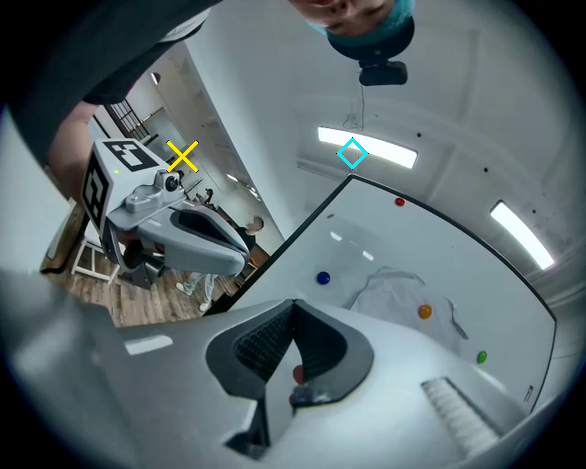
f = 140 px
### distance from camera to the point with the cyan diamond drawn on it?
About 2.31 metres

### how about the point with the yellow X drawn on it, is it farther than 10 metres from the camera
No

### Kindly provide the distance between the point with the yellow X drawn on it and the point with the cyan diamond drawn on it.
About 6.44 metres

